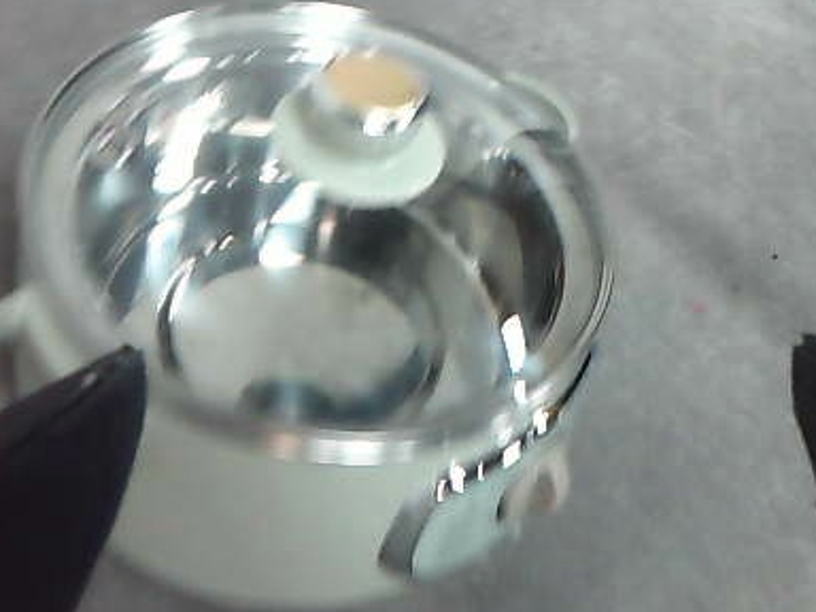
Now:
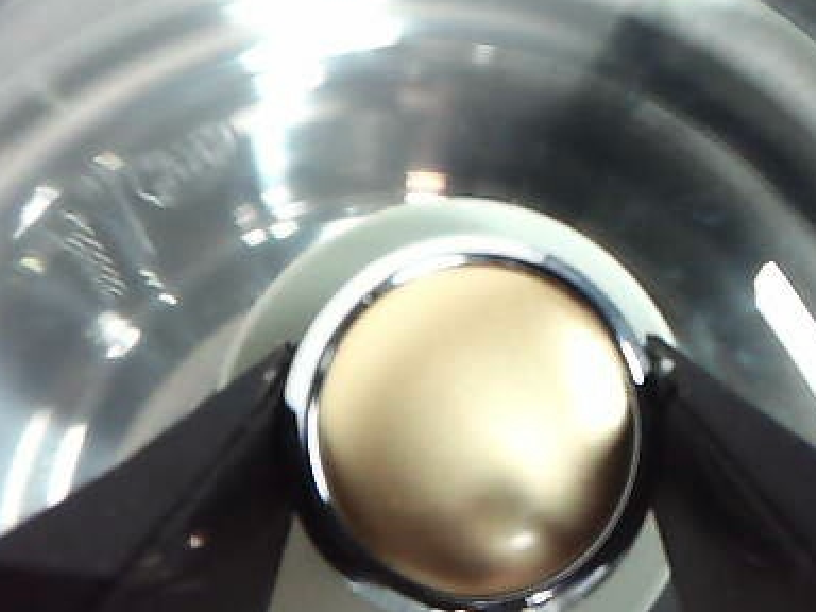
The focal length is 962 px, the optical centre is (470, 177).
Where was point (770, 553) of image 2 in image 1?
on the gripper
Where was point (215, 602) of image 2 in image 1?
on the gripper
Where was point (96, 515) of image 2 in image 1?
on the gripper
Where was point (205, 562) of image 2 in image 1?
on the gripper
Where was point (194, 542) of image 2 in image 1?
on the gripper
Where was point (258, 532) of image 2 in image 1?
on the gripper
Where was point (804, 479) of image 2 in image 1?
on the gripper
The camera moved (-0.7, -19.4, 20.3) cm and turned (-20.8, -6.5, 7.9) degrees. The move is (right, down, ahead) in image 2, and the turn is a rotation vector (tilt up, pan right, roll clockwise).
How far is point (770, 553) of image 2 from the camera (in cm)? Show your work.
Same point in image 1: it moves with the camera, so can't triangulate
Depth ≈ 8.4 cm
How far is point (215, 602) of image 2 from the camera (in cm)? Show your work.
Same point in image 1: it moves with the camera, so can't triangulate
Depth ≈ 9.3 cm
